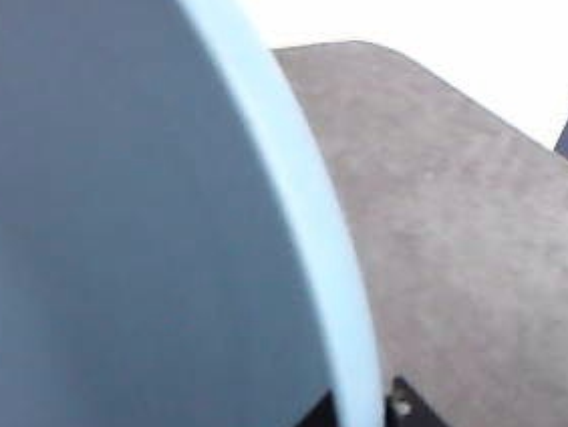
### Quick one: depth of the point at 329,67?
88.4cm

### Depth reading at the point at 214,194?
13.9cm

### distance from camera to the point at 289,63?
86.7cm

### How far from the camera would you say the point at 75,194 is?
15.9cm

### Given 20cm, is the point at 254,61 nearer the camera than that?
yep

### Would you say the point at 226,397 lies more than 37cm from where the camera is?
nope

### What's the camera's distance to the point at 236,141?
13.1cm

